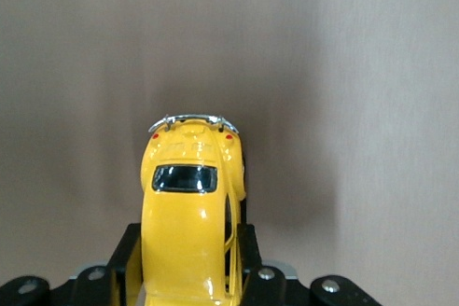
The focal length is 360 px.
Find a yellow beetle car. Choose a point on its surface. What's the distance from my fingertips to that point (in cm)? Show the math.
Where the fingertips would meet: at (190, 243), depth ≈ 16.4 cm
Yellow beetle car: at (192, 163), depth ≈ 13.8 cm
Forward = object depth − fingertip depth = 13.8 − 16.4 = -2.6 cm
Right of the fingertips ≈ 0.3 cm
Down from the fingertips ≈ -4.0 cm
Straight-line distance = √(forward² + right² + down²) = √((-2.6)² + 0.3² + (-4.0)²) = 4.8 cm
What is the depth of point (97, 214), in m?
0.185
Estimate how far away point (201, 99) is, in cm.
16.9
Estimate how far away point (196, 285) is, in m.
0.136
